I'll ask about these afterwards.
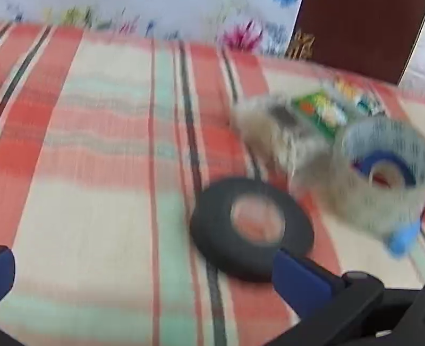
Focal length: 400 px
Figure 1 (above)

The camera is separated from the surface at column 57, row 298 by 16.8 cm.
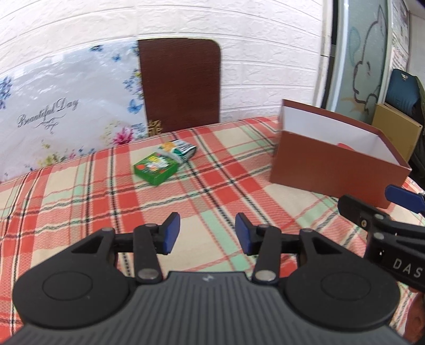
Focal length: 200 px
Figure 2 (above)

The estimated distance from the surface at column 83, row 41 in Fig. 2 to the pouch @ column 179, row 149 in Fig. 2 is 32.2 cm.
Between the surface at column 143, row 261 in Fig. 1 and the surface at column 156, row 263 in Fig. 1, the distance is 0.7 cm.
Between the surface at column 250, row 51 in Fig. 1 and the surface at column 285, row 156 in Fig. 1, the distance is 23.1 cm.
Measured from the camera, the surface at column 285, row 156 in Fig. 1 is 28.2 cm away.
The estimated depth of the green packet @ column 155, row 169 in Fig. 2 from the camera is 32.0 cm.
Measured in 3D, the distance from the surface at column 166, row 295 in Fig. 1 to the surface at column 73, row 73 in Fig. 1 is 21.2 cm.
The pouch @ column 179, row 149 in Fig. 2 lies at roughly 34.9 cm from the camera.
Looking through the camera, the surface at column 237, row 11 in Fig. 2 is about 39.0 cm away.
